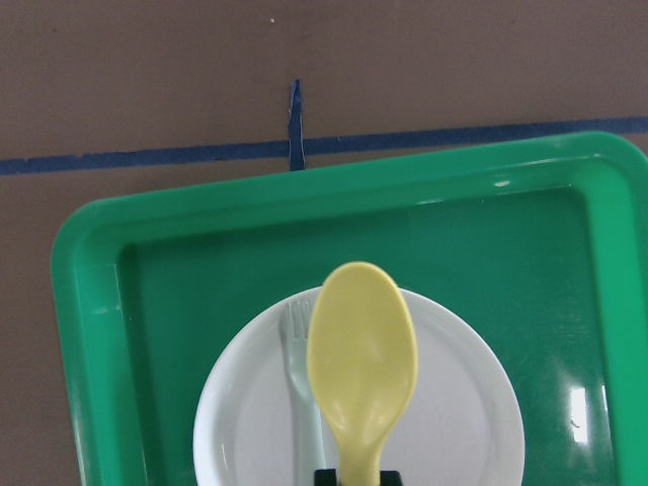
Input: what is distance between the white plate at (x=456, y=424) and the spot at pixel (x=253, y=84)
Give it in cm. Tell me briefly.
Output: About 22.9 centimeters apart.
Input: So is the white plate at (x=456, y=424) further from the camera than 33 centimeters, would you say?
Output: nope
Input: What depth would a depth sensor at the camera report for the spot at pixel (x=221, y=106)? Give it in cm. Tell me briefly.
Output: Somewhere near 28.4 centimeters.
